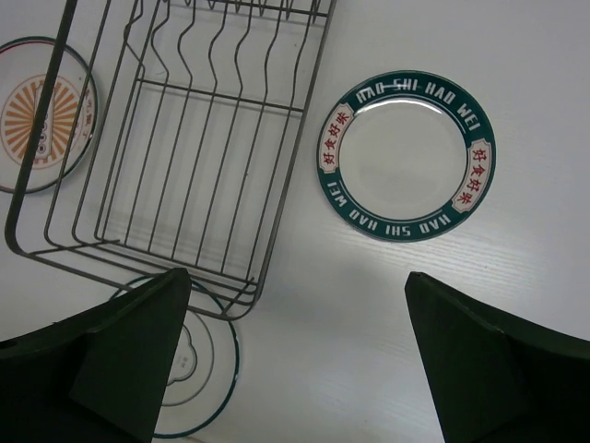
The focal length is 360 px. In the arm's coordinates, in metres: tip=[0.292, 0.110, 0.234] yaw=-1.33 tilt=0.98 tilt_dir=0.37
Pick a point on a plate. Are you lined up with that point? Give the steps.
Plate: at (407, 145)
Spot straight below the gripper: (338, 270)
Gap right in the image: about 0.076 m
Gap up in the image: about 0.132 m
Image right, in the arm's axes = (cos(yaw), sin(yaw)) = (cos(-1.33), sin(-1.33)) = (0.238, -0.971)
Image up, in the arm's axes = (-sin(yaw), cos(yaw)) = (0.971, 0.238)
Move = gap right * image right + gap up * image up = 0.076 * (0.238, -0.971) + 0.132 * (0.971, 0.238) = (0.146, -0.042) m
Target = tip + move = (0.292, 0.110) + (0.146, -0.042) = (0.438, 0.068) m
Length of the move = sqrt(0.146^2 + (-0.042)^2) = 0.152 m
Lined up (within 0.02 m)? 0.152 >= 0.02, so no
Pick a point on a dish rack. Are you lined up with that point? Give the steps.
Dish rack: at (179, 184)
Spot straight below the gripper: (338, 270)
Gap right in the image: about -0.183 m
Gap up in the image: about 0.102 m
Image right, in the arm's axes = (cos(yaw), sin(yaw)) = (cos(-1.33), sin(-1.33)) = (0.238, -0.971)
Image up, in the arm's axes = (-sin(yaw), cos(yaw)) = (0.971, 0.238)
Move = gap right * image right + gap up * image up = -0.183 * (0.238, -0.971) + 0.102 * (0.971, 0.238) = (0.055, 0.202) m
Target = tip + move = (0.292, 0.110) + (0.055, 0.202) = (0.347, 0.312) m
Length of the move = sqrt(0.055^2 + 0.202^2) = 0.209 m
Lined up (within 0.02 m)? 0.209 >= 0.02, so no
